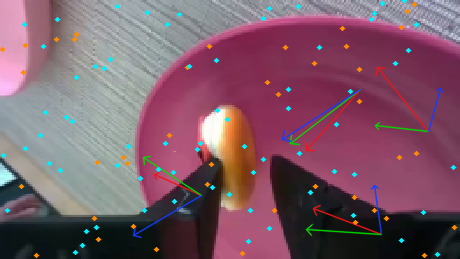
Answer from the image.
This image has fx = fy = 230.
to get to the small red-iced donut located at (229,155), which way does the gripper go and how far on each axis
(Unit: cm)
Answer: Relative to the jaws and in their own frame, the small red-iced donut located at (229,155) is 1.0 centimeters left, 1.2 centimeters up and 0.9 centimeters back.
